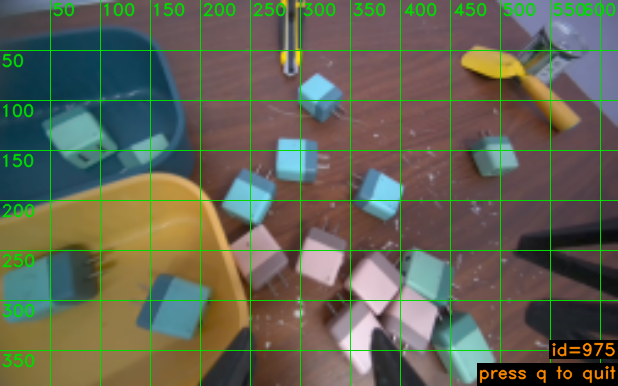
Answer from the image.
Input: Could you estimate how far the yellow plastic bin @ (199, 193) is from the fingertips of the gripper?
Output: Roughly 132 mm.
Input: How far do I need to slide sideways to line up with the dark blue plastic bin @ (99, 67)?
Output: 225 mm to the left.
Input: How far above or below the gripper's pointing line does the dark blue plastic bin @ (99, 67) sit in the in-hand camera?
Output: 112 mm up.
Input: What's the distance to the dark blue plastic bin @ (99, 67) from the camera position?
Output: Roughly 233 mm.
